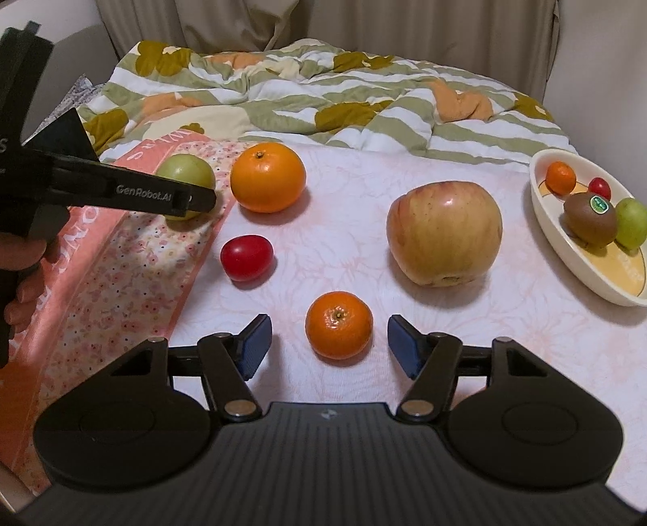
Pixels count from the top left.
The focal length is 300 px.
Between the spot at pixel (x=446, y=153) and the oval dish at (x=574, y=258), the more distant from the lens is the spot at pixel (x=446, y=153).
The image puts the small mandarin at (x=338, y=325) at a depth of 15.1 cm.
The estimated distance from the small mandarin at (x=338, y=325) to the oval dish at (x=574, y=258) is 18.6 cm.
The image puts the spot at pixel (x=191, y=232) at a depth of 22.8 cm.
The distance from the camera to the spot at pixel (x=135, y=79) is 78.0 cm.
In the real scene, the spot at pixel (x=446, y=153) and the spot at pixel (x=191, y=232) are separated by 57.7 cm, point to point.
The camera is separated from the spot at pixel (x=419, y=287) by 19.5 cm.
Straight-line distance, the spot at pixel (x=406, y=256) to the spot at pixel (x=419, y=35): 131.9 cm.
